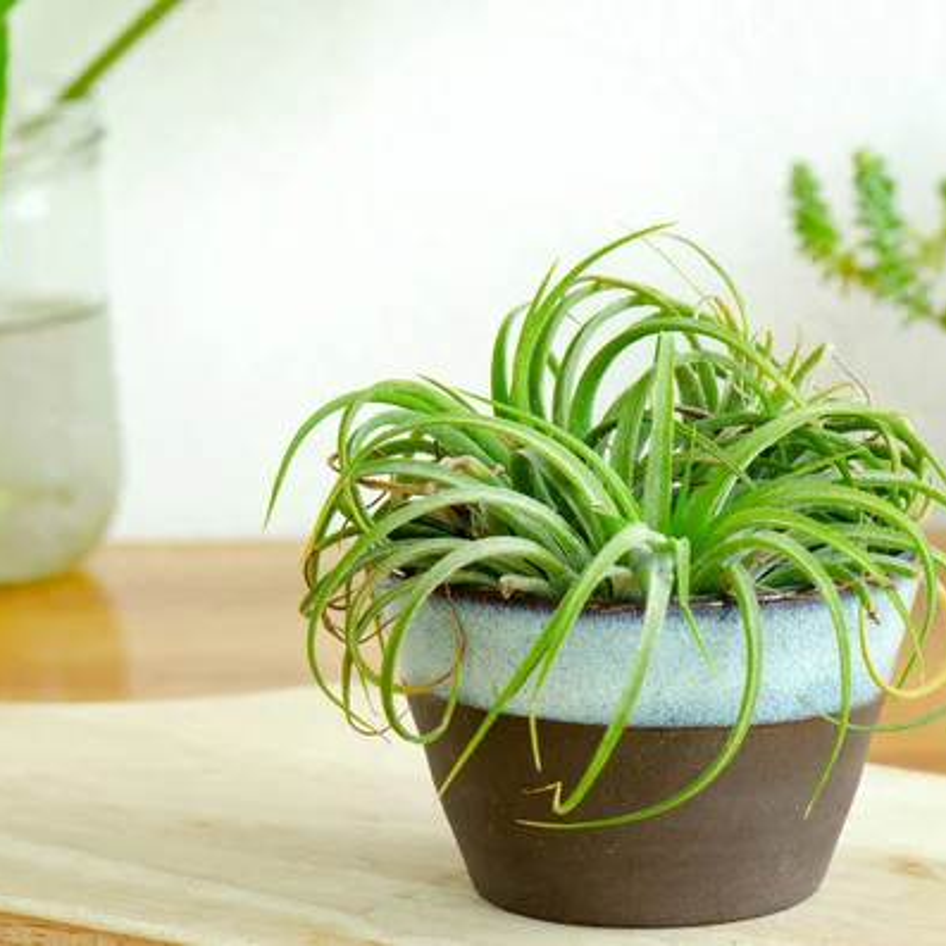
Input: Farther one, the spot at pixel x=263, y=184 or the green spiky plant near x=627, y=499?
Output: The spot at pixel x=263, y=184
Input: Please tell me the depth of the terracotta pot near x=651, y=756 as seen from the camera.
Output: About 702 mm
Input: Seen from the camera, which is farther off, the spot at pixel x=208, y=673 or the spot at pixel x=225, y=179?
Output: The spot at pixel x=225, y=179
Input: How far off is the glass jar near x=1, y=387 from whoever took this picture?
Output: About 1114 mm
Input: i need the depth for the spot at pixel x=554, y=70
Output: About 1174 mm
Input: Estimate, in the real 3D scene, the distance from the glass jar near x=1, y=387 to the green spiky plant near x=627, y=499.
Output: About 455 mm
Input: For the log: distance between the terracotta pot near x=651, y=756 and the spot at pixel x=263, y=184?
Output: About 526 mm
